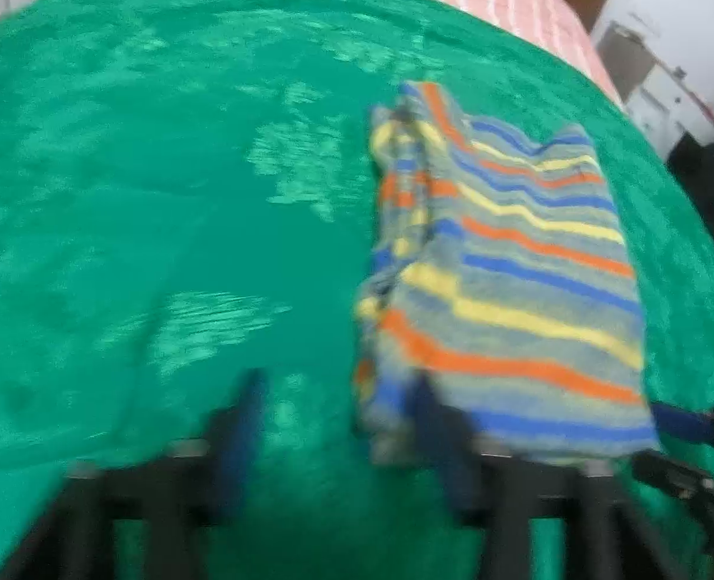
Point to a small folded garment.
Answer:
(505, 283)

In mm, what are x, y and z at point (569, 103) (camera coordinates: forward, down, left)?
(500, -331, -388)

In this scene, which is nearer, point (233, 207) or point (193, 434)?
point (193, 434)

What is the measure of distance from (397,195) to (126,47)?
1.066ft

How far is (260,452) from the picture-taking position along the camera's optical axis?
0.406 ft

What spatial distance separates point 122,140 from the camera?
7.27 inches

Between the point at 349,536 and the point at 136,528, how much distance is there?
0.081m

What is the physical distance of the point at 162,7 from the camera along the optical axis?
319 mm

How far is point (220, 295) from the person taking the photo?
0.502ft

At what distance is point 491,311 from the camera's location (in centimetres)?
18.1

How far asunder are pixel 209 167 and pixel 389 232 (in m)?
0.112

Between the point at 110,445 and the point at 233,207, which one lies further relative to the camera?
the point at 233,207

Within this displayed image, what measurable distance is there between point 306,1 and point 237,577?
0.637m

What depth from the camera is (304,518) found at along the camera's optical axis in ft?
0.377

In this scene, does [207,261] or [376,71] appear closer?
[207,261]

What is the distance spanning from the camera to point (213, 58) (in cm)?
26.1

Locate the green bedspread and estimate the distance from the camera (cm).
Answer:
(134,224), 15.8 cm

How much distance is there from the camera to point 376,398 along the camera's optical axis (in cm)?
13.8

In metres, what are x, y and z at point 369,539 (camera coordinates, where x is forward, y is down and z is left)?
(0.116, 0.097, -0.006)
